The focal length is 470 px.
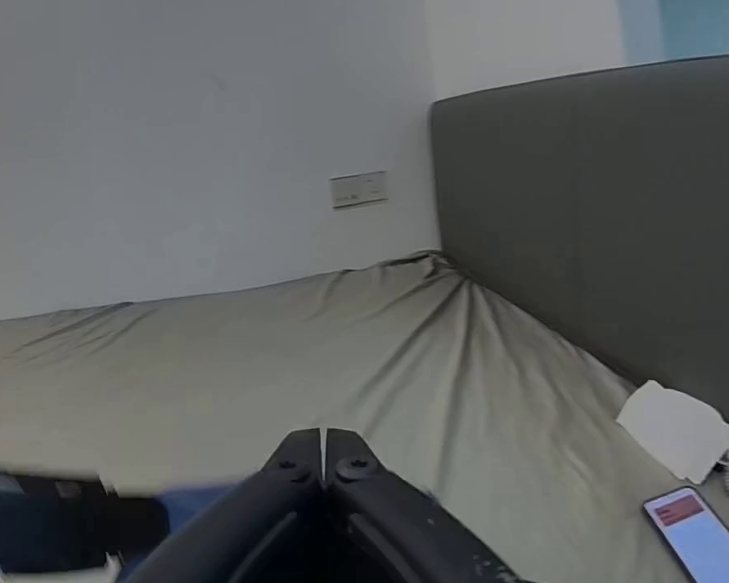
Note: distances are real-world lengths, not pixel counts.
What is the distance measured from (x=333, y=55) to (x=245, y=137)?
373mm

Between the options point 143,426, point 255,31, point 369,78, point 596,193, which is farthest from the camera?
point 369,78

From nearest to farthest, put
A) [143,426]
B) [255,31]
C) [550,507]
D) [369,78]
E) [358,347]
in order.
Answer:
[550,507]
[143,426]
[358,347]
[255,31]
[369,78]

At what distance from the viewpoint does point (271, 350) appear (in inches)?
39.48

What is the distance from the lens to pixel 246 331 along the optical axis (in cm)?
111.3

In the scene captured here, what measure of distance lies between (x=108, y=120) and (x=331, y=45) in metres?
0.73

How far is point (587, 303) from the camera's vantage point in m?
0.78

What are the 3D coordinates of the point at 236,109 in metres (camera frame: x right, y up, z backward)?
(-0.381, 0.540, -1.270)

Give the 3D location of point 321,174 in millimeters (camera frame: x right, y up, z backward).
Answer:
(-129, 359, -1388)

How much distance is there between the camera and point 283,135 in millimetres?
1325

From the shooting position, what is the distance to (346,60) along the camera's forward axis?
4.244ft

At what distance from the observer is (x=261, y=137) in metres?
1.31

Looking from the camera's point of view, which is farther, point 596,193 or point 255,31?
point 255,31

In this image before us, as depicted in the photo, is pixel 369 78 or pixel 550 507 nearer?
pixel 550 507

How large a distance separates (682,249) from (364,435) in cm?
52.7

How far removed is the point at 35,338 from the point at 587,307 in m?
1.41

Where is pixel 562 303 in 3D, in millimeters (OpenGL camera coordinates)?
(385, -31, -856)

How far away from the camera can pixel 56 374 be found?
36.72 inches

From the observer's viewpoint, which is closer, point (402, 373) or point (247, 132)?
point (402, 373)

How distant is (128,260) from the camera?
133.3cm

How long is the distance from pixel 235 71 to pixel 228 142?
0.717 feet

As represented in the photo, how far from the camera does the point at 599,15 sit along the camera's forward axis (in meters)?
0.64

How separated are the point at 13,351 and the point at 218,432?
812mm
